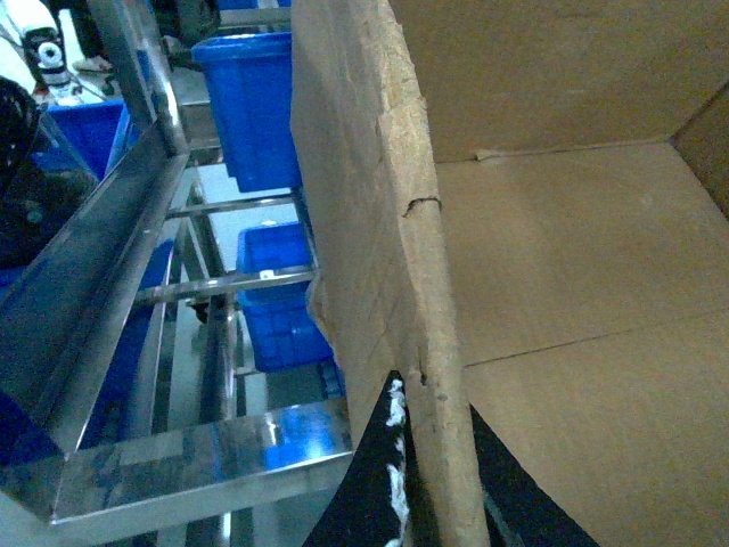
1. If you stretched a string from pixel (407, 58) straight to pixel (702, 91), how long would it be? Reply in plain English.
As the crow flies, pixel (407, 58) to pixel (702, 91) is 34.0 cm.
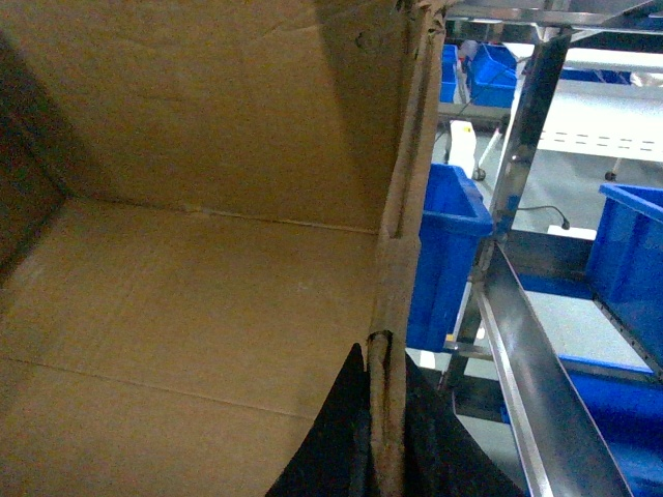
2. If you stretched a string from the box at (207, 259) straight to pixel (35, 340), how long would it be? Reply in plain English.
As the crow flies, the box at (207, 259) to pixel (35, 340) is 12.4 cm.
